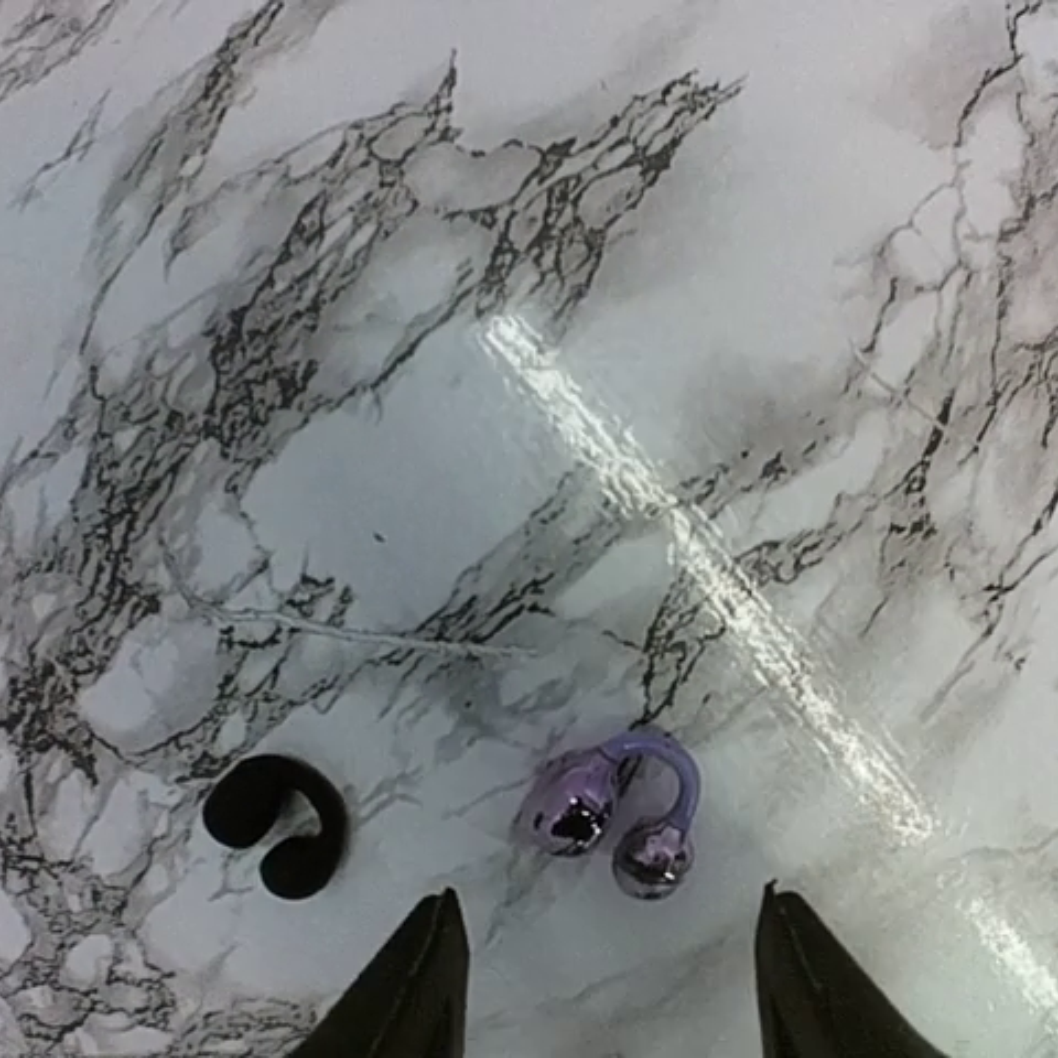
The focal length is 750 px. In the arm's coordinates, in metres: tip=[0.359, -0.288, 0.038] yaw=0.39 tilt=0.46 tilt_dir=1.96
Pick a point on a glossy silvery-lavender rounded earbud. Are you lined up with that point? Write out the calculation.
Glossy silvery-lavender rounded earbud: at (569, 810)
Going straight down, the gripper lands at: (611, 864)
Gap right in the image ≈ -0.006 m
Gap up in the image ≈ 0.011 m
Image right, in the arm's axes = (cos(yaw), sin(yaw)) = (cos(0.39), sin(0.39)) = (0.925, 0.380)
Image up, in the arm's axes = (-sin(yaw), cos(yaw)) = (-0.380, 0.925)
Move = gap right × image right + gap up × image up = -0.006 × (0.925, 0.380) + 0.011 × (-0.380, 0.925) = (-0.010, 0.008) m
Goal = tip + move = (0.359, -0.288) + (-0.010, 0.008) = (0.349, -0.280) m
Length of the move = √((-0.010)² + 0.008²) = 0.013 m
Lined up (within 0.02 m)? 0.013 < 0.02, so yes
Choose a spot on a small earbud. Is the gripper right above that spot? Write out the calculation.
Small earbud: at (245, 805)
Going straight down, the gripper lands at: (611, 864)
Gap right in the image ≈ -0.064 m
Gap up in the image ≈ 0.008 m
Image right, in the arm's axes = (cos(yaw), sin(yaw)) = (cos(0.39), sin(0.39)) = (0.925, 0.380)
Image up, in the arm's axes = (-sin(yaw), cos(yaw)) = (-0.380, 0.925)
Move = gap right × image right + gap up × image up = -0.064 × (0.925, 0.380) + 0.008 × (-0.380, 0.925) = (-0.062, -0.017) m
Goal = tip + move = (0.359, -0.288) + (-0.062, -0.017) = (0.297, -0.305) m
Length of the move = √((-0.062)² + (-0.017)²) = 0.064 m
Lined up (within 0.02 m)? 0.064 ≥ 0.02, so no
